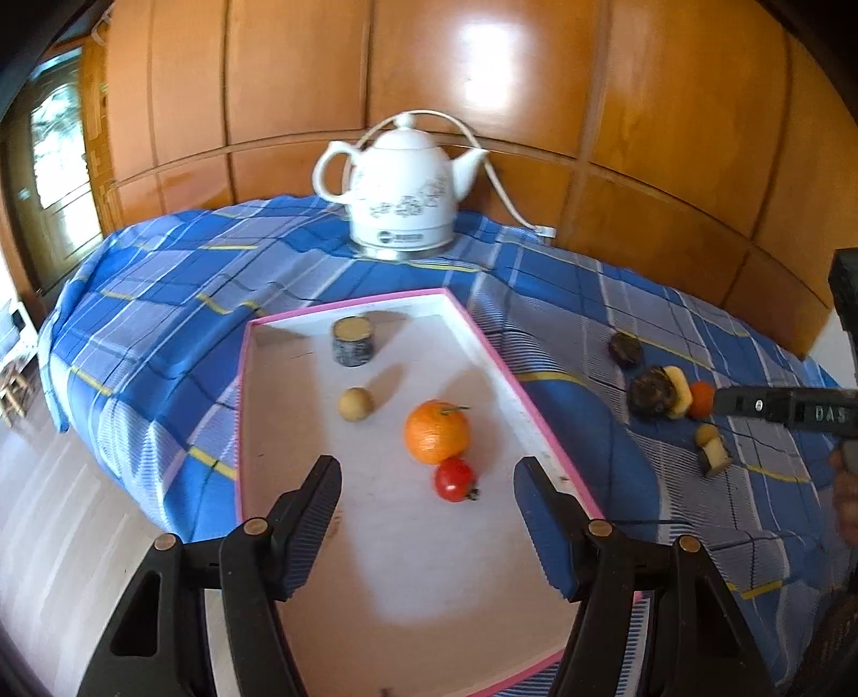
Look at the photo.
(1) Which side edge, right or left, could the shallow white tray at (244, 408) reach only after the longer sideways trip?
Solution: right
(2) Starting at the camera, which would the arm touch after the longer straight move, the small tan ball at (355, 403) or the glossy white ceramic kettle at (399, 199)?
Solution: the glossy white ceramic kettle
